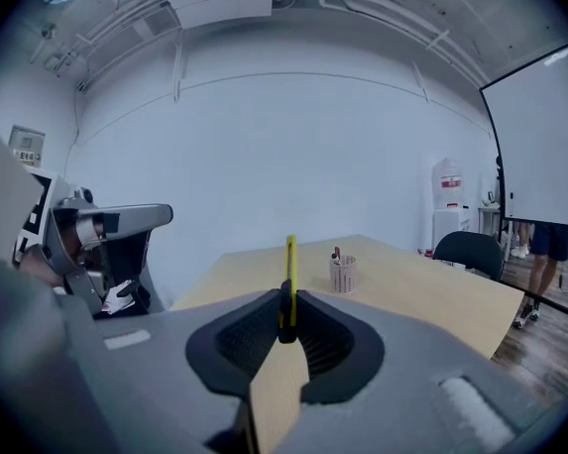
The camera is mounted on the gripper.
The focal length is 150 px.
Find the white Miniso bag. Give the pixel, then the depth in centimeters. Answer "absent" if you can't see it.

absent

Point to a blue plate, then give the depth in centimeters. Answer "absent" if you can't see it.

absent

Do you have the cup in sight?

Yes.

